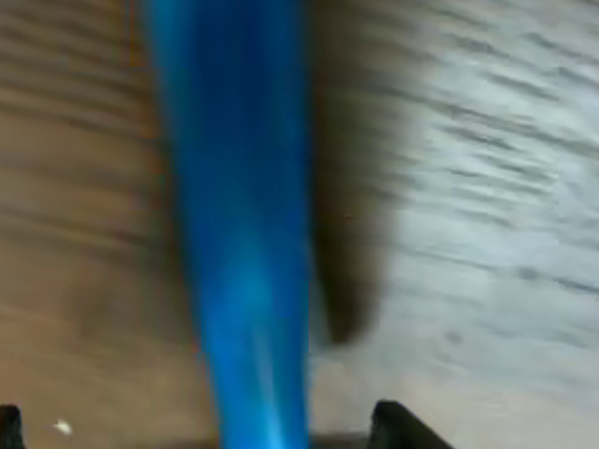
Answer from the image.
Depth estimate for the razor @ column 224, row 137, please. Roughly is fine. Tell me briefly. Roughly 0.06 metres from the viewpoint.
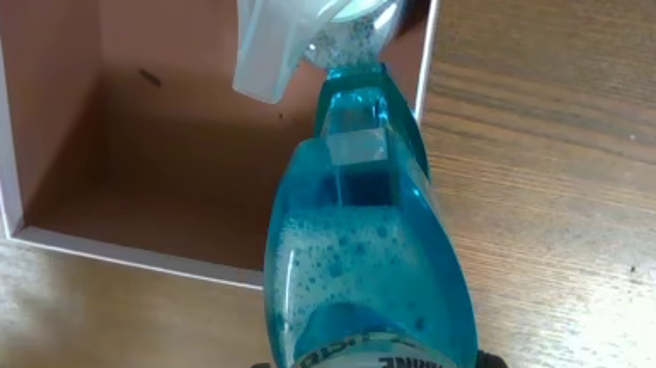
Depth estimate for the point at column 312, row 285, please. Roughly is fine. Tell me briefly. Roughly 0.09 metres from the viewpoint.
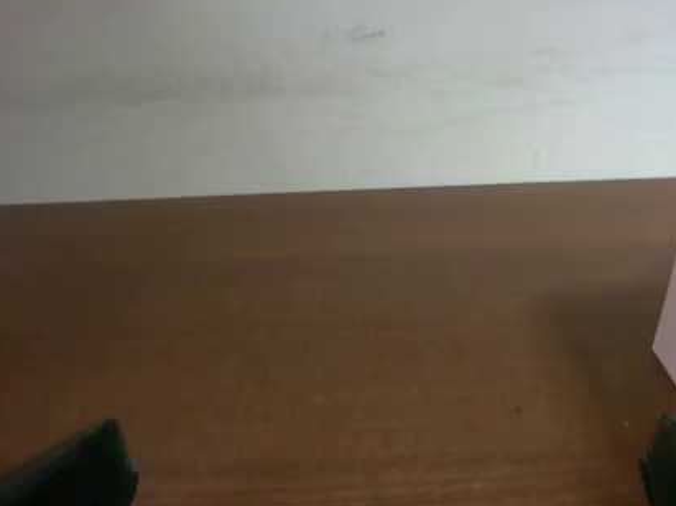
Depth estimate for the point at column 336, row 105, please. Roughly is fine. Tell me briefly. Roughly 0.59 metres from the viewpoint.
